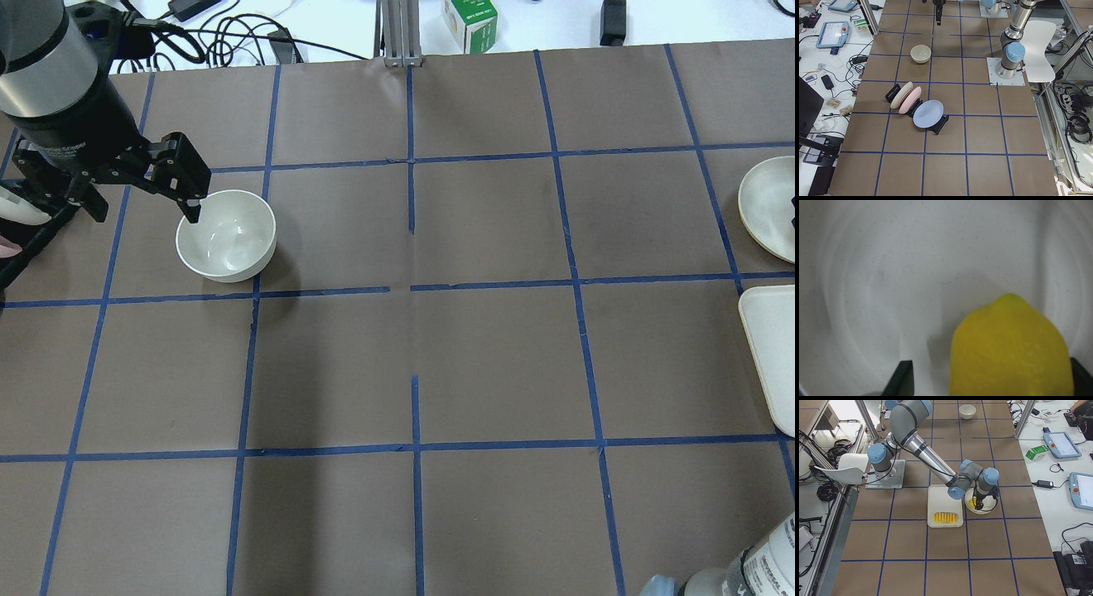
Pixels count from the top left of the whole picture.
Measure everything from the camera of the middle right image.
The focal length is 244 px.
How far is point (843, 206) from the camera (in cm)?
12.7
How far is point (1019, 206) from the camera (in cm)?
13.2
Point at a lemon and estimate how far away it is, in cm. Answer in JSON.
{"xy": [1011, 356], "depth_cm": 9.6}
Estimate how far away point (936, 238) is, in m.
0.138
